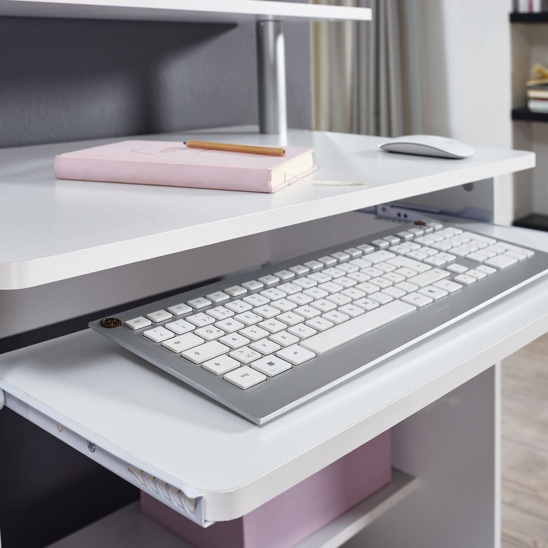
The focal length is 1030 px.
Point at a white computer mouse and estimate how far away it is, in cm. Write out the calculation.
Position in the image: (428, 146)
Endpoints: (379, 145), (473, 149)
Span in the image = √((473 - 379)² + (149 - 145)²) = 94 px
True span ≈ 9.8 cm
Distance = focal length · true span / span in the image = 1030 · 9.8 / 94 = 107.4 cm
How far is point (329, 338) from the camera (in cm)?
80.9
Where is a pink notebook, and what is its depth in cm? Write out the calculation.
Position in the image: (184, 167)
Endpoints: (55, 162), (313, 169)
Span in the image = √((313 - 55)² + (169 - 162)²) = 258 px
True span ≈ 23.1 cm
Distance = focal length · true span / span in the image = 1030 · 23.1 / 258 = 92.2 cm
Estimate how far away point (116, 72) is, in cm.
120.6
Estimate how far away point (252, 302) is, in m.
0.870
